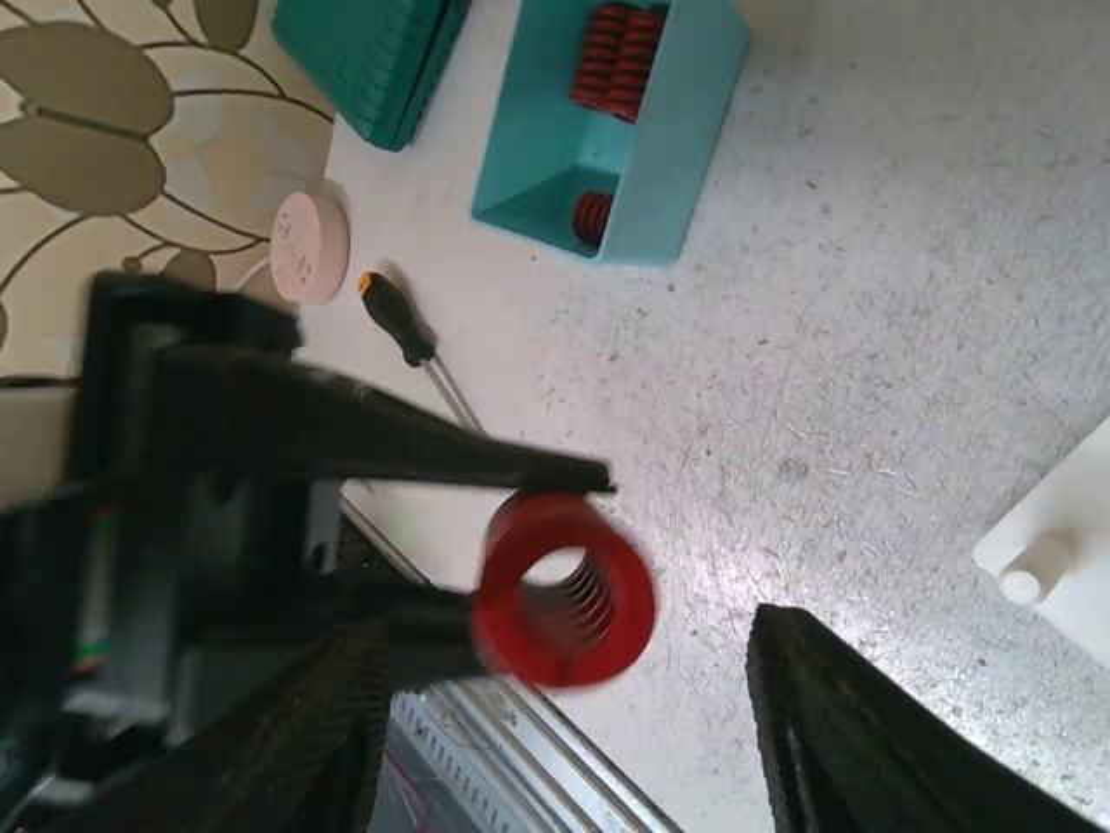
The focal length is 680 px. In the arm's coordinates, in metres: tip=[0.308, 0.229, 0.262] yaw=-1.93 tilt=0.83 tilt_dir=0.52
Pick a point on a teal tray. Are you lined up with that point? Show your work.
Teal tray: pixel (685, 132)
Where the gripper would land if lowered straight down: (949, 496)
Error right in the picture ~ -0.105 m
Error up in the picture ~ 0.178 m
Picture right, in the arm's axes = (cos(yaw), sin(yaw)) = (cos(-1.93), sin(-1.93)) = (-0.352, -0.936)
Picture up, in the arm's axes = (-sin(yaw), cos(yaw)) = (0.936, -0.352)
Move = error right * picture right + error up * picture up = -0.105 * (-0.352, -0.936) + 0.178 * (0.936, -0.352) = (0.204, 0.036) m
Goal = tip + move = (0.308, 0.229) + (0.204, 0.036) = (0.512, 0.265) m
Length of the move = sqrt(0.204**2 + 0.036**2) = 0.207 m
Lined up (within 0.02 m)? 0.207 >= 0.02, so no
